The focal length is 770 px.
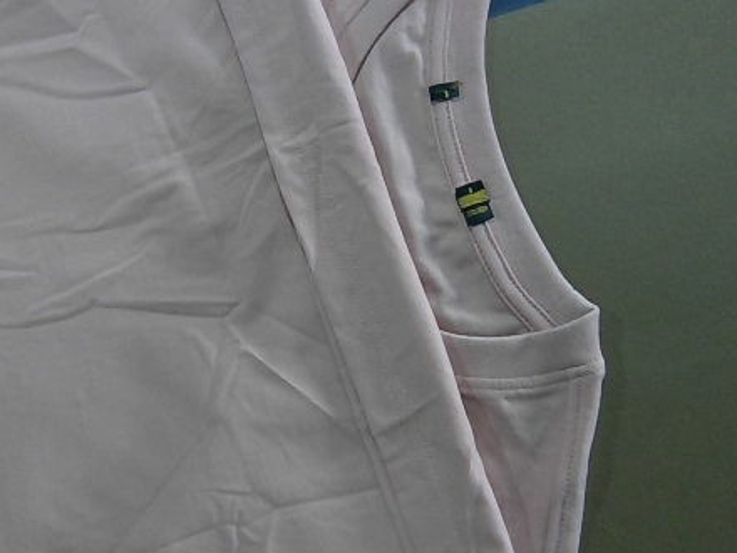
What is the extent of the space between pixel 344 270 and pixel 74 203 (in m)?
0.143

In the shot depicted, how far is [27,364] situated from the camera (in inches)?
14.35

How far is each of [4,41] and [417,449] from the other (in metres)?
0.297

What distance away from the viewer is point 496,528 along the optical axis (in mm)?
296

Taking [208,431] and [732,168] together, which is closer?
[732,168]

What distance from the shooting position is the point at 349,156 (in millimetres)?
330

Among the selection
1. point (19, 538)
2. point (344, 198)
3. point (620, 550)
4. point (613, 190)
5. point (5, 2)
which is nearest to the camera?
point (620, 550)

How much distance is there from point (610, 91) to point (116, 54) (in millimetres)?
232

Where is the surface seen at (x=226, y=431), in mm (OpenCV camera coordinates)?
(-61, 67, 332)

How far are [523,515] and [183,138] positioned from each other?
0.730 ft

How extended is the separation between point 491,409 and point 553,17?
0.533 ft

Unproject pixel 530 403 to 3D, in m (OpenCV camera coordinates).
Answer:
(0.063, 0.049, 0.301)

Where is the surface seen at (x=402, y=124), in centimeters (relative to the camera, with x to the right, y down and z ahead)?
(1.5, -6.5, 33.2)

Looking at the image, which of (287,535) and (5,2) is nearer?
(287,535)

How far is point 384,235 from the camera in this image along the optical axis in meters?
0.322

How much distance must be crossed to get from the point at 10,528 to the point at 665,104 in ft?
1.114

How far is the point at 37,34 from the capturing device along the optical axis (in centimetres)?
39.4

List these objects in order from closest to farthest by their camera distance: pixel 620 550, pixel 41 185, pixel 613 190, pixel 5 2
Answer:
pixel 620 550 → pixel 613 190 → pixel 41 185 → pixel 5 2

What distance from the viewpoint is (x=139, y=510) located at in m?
0.337

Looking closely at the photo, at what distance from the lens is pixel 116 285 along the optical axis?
35.8 centimetres

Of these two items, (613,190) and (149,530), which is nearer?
(613,190)

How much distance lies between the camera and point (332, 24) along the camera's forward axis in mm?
345

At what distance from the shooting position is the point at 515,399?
0.303 meters
